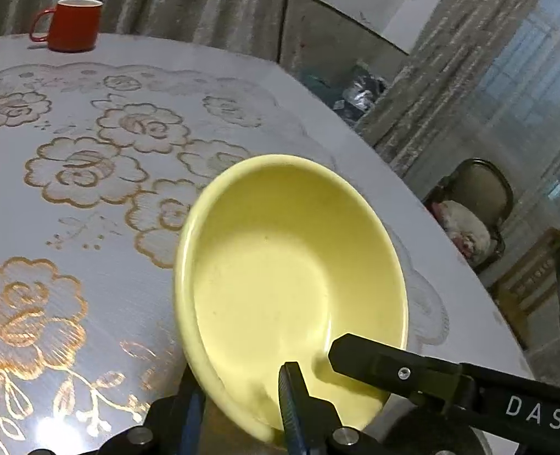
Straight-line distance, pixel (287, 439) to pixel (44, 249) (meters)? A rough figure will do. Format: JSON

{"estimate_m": 0.21}

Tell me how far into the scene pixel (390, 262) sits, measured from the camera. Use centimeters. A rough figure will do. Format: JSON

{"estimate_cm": 16}

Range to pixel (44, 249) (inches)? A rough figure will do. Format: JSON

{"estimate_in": 8}

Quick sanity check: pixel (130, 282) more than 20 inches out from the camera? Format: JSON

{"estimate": false}

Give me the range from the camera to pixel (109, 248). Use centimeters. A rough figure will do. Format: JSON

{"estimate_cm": 23}

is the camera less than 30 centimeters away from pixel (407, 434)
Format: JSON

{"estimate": true}

